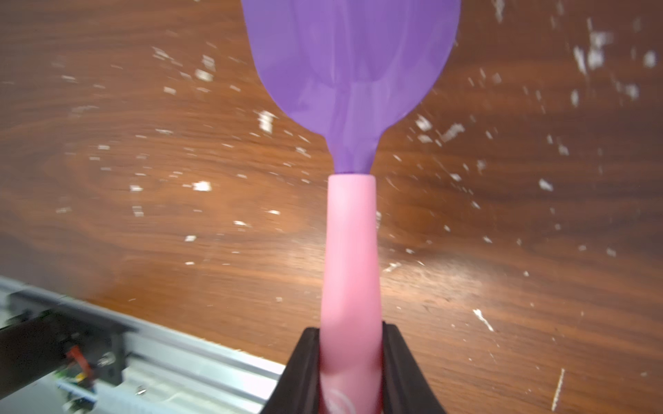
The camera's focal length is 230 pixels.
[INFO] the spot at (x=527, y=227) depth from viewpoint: 0.148 metres
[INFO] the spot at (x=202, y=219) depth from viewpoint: 0.222 metres
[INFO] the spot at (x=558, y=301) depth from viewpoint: 0.146 metres
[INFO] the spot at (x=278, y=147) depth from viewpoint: 0.193 metres
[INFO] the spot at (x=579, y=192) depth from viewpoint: 0.139 metres
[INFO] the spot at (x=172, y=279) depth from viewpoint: 0.240 metres
